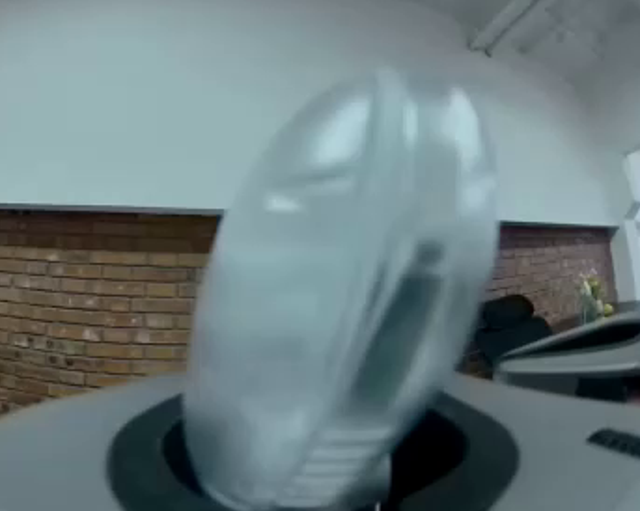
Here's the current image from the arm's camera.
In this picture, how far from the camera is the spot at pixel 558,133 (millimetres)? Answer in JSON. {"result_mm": 1801}
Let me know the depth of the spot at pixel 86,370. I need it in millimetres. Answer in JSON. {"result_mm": 822}
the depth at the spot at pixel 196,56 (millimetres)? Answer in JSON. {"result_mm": 956}
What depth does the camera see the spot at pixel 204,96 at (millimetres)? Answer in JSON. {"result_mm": 949}
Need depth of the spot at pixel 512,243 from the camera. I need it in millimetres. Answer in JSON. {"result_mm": 1542}
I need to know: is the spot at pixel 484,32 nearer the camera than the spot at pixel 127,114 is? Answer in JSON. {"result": false}
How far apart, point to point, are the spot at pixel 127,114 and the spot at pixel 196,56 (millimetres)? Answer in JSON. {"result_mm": 396}
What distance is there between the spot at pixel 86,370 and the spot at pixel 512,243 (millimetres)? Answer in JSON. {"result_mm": 2191}
